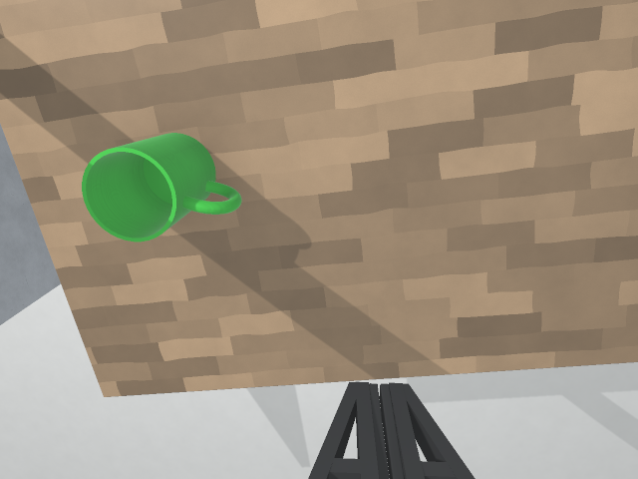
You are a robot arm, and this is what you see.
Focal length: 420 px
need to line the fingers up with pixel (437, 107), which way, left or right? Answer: right
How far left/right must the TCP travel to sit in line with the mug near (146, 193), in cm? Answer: left: 18.8
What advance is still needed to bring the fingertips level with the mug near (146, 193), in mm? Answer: 282
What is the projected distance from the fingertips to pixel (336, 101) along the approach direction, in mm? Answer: 292
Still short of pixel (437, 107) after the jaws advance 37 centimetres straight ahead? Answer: No.
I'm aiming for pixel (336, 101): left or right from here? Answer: left
